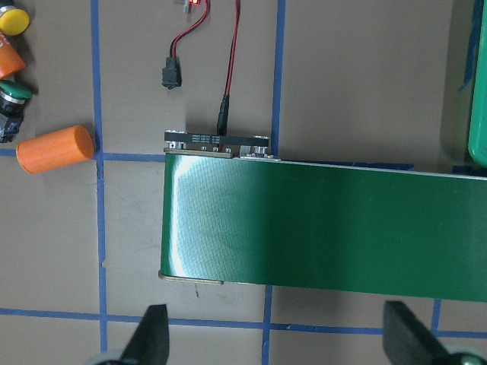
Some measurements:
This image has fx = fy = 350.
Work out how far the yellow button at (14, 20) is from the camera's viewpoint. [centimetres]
43.7 cm.
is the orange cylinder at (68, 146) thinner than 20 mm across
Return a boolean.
False
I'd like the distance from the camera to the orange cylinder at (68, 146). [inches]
17.4 in.
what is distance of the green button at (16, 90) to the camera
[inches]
17.6 in.
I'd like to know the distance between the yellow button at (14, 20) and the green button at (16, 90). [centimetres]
8.6 cm.
